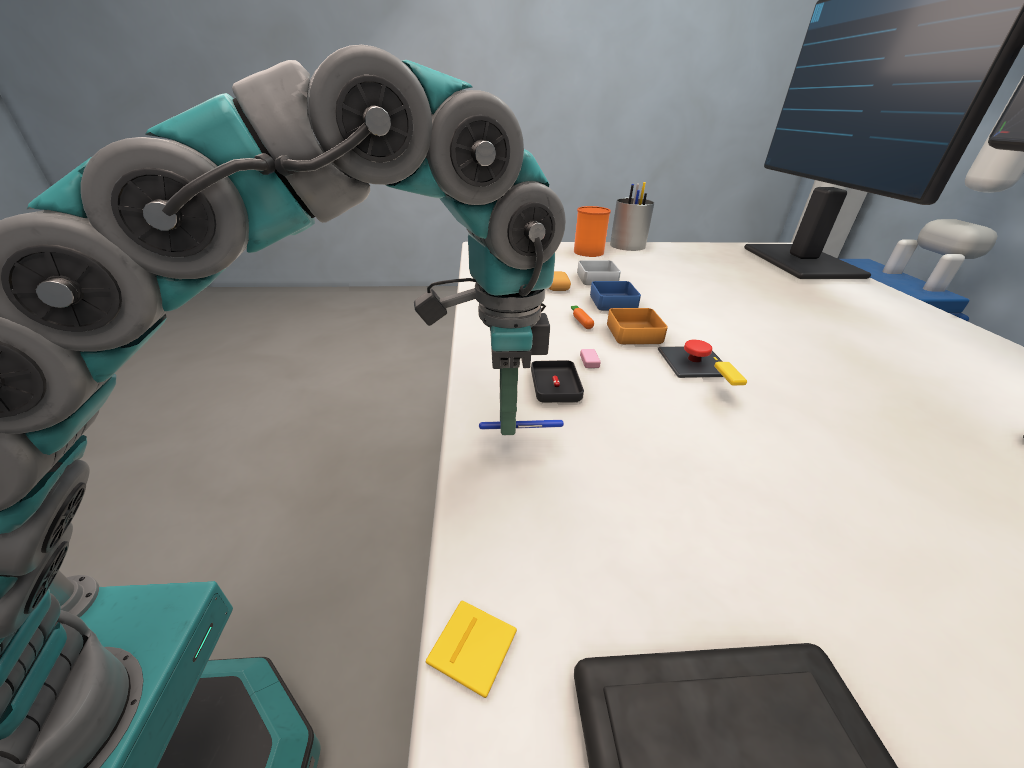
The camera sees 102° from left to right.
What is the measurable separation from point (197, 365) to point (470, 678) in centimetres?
227.9

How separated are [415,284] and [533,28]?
159.3 cm

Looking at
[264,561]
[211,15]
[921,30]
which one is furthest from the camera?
[211,15]

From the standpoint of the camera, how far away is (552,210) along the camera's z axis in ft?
1.126

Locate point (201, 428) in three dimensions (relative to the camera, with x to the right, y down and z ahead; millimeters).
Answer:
(-1218, 175, 1635)

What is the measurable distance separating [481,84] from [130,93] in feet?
6.160

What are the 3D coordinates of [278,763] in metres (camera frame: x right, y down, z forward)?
(-0.396, 0.643, 0.706)

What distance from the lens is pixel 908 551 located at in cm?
42.0

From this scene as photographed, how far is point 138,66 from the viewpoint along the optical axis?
2.171 m

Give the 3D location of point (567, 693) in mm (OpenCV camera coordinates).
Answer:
(42, 232, 313)

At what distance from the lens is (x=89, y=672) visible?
1.527 ft

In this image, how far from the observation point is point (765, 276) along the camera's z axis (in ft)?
3.612

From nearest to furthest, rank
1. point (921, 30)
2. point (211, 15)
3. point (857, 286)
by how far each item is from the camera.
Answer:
point (921, 30) → point (857, 286) → point (211, 15)

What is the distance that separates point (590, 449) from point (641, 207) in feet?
3.052

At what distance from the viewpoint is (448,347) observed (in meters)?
2.214

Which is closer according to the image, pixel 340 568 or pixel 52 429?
pixel 52 429

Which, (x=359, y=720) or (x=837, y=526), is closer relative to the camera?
(x=837, y=526)

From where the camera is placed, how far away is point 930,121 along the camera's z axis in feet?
2.712

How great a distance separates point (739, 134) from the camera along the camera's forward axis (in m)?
2.540

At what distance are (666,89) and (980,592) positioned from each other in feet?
9.125

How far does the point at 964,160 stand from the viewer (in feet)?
5.904

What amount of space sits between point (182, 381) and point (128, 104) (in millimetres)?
1647
